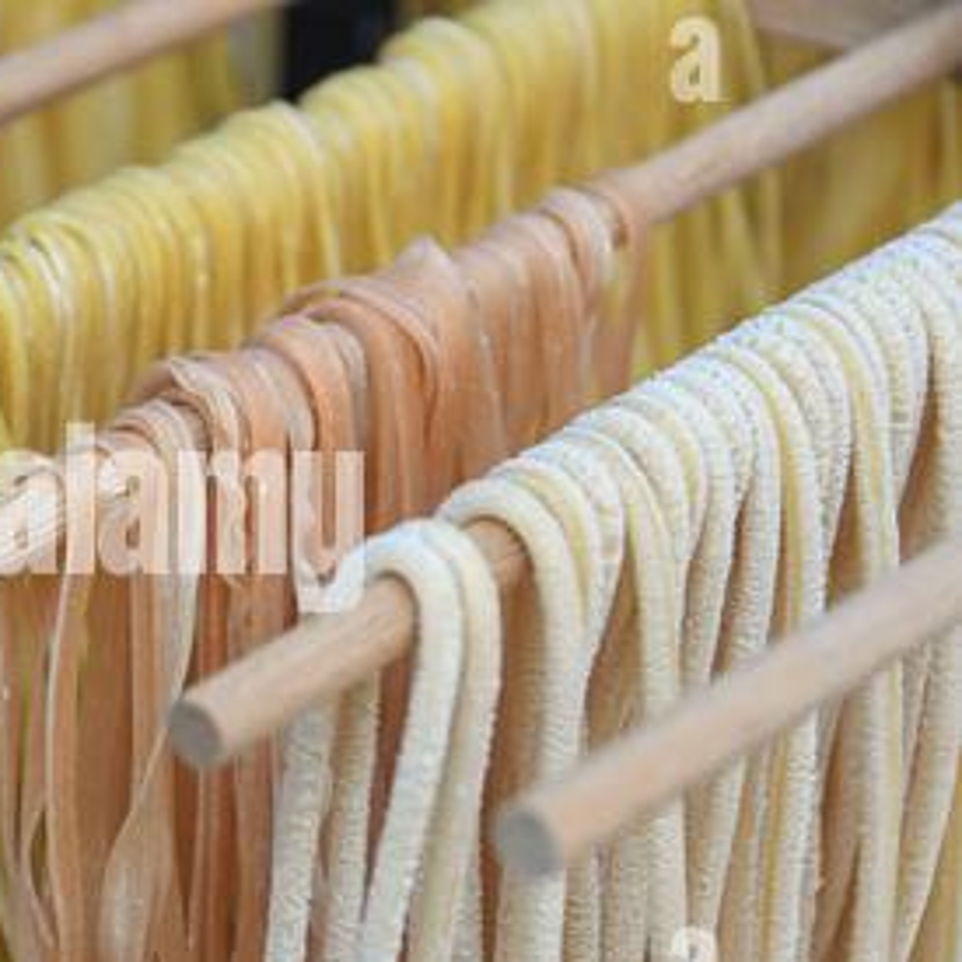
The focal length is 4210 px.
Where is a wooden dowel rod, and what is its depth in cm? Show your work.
Location: (316, 662)
Edge pixels: (176, 746), (519, 543)
Span in the image = sqrt((519 - 176)^2 + (746 - 543)^2) = 399 px
Actual span ≈ 7.0 cm
Distance from the camera = focal length * actual span / span in the image = 4210 * 7.0 / 399 = 73.9 cm
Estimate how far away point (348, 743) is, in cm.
78.7
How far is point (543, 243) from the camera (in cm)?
88.9
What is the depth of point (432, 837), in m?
0.781
